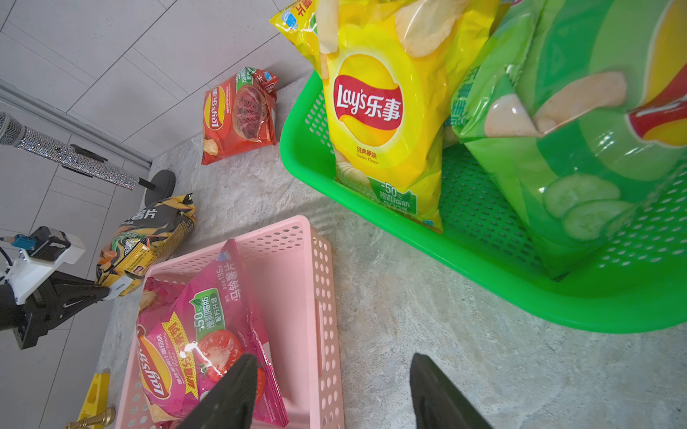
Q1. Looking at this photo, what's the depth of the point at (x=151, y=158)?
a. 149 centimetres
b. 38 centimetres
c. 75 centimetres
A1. c

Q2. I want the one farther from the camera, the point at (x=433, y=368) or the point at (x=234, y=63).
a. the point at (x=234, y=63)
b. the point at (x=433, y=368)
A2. a

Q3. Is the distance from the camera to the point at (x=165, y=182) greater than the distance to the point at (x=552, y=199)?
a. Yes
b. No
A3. a

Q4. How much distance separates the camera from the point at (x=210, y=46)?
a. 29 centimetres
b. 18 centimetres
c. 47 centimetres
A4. c

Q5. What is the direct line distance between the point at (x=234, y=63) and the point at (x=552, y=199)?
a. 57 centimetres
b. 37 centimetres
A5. a

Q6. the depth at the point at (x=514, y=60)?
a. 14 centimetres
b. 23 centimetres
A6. a

